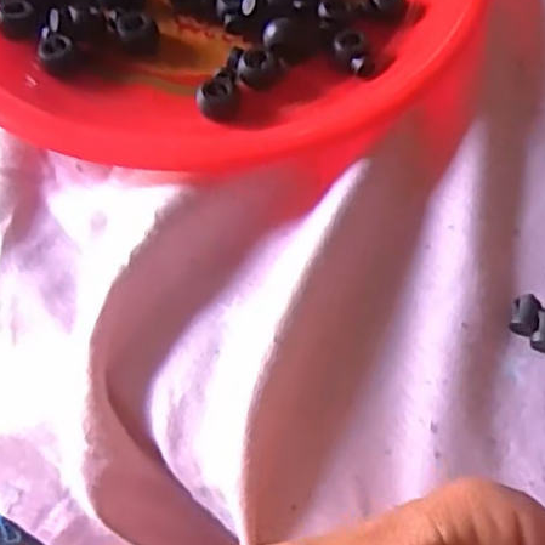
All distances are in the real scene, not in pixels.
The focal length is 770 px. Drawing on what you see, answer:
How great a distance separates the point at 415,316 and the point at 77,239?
0.435 feet

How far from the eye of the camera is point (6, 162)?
31.7 centimetres

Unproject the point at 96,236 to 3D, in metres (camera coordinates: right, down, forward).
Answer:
(-0.067, -0.014, 0.301)

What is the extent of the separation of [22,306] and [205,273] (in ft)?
0.23

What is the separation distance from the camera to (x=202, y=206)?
0.973 feet

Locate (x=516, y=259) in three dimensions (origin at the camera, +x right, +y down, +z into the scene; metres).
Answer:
(0.095, -0.005, 0.293)

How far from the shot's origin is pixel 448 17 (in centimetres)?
33.9

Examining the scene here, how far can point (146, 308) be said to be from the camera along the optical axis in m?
0.28

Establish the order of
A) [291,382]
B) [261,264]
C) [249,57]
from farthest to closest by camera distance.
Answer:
1. [249,57]
2. [261,264]
3. [291,382]

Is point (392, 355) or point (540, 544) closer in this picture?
point (540, 544)

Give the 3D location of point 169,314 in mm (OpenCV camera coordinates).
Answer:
(-37, 15, 287)

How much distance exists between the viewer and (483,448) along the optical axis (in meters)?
0.26

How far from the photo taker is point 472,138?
0.31 meters

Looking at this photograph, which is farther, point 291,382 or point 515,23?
point 515,23

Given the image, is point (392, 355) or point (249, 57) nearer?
point (392, 355)

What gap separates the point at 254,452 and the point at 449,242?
0.11m

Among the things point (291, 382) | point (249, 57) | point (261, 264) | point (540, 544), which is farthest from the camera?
point (249, 57)

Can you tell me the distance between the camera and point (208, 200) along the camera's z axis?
0.30m

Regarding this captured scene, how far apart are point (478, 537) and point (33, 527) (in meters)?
0.17

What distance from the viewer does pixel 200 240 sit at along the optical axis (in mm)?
296

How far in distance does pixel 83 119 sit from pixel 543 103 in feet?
0.64

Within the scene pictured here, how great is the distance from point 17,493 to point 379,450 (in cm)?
13.7

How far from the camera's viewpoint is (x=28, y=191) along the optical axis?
1.027 feet
